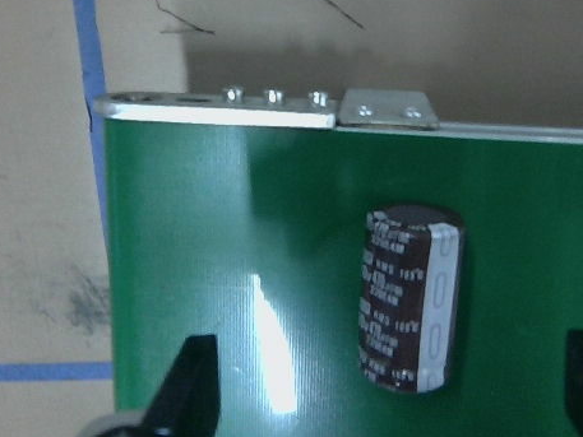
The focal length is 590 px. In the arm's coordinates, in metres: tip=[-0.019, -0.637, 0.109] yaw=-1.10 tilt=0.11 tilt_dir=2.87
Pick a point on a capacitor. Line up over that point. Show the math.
Capacitor: pixel (412, 249)
Where the gripper would land: (387, 291)
Gap right in the picture ≈ 0.008 m
Gap up in the picture ≈ 0.015 m
Picture right, in the arm's axes = (cos(yaw), sin(yaw)) = (cos(-1.10), sin(-1.10)) = (0.454, -0.891)
Picture up, in the arm's axes = (-sin(yaw), cos(yaw)) = (0.891, 0.454)
Move = gap right × picture right + gap up × picture up = 0.008 × (0.454, -0.891) + 0.015 × (0.891, 0.454) = (0.017, 0.000) m
Goal = tip + move = (-0.019, -0.637) + (0.017, 0.000) = (-0.002, -0.637) m
Length of the move = √(0.017² + 0.000²) = 0.017 m
Already lined up (within 0.02 m)? 0.017 < 0.02, so yes
